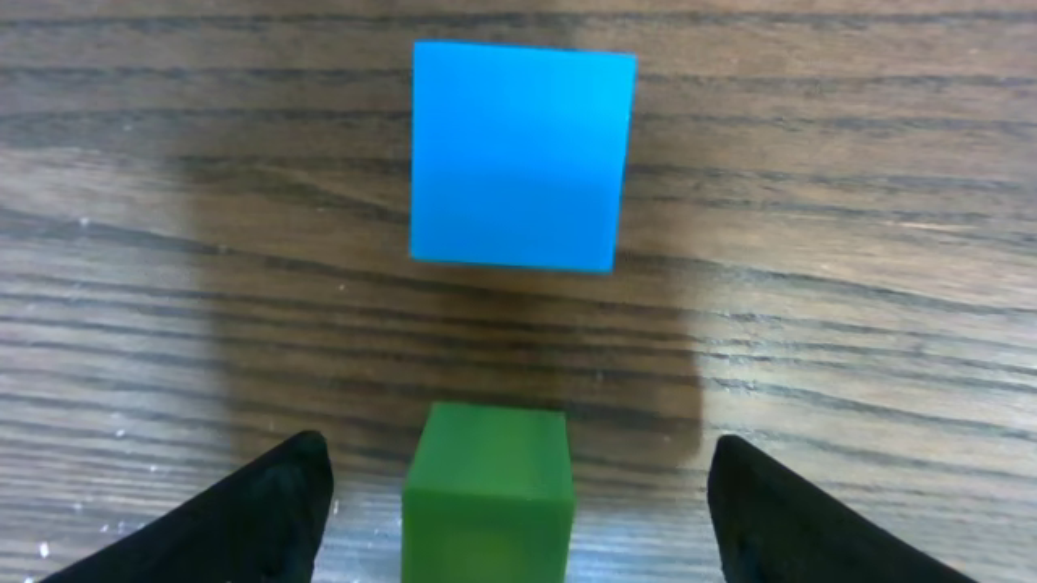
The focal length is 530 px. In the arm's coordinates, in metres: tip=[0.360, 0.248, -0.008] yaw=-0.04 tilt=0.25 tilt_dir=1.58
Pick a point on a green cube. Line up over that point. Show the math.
Green cube: pixel (488, 488)
Spot straight below the gripper: (517, 459)
Offset right in the image ≈ -0.004 m
Offset up in the image ≈ 0.006 m, ignoring height (the point only appears below the landing spot because of the viewpoint)
Image right, in the arm's axes = (cos(yaw), sin(yaw)) = (cos(-0.04), sin(-0.04)) = (0.999, -0.040)
Image up, in the arm's axes = (-sin(yaw), cos(yaw)) = (0.040, 0.999)
Move = offset right × image right + offset up × image up = -0.004 × (0.999, -0.040) + 0.006 × (0.040, 0.999) = (-0.004, 0.006) m
Goal = tip + move = (0.360, 0.248) + (-0.004, 0.006) = (0.356, 0.254) m
Distance to move = √((-0.004)² + 0.006²) = 0.007 m
Lined up already (within 0.02 m)? 0.007 < 0.02, so yes
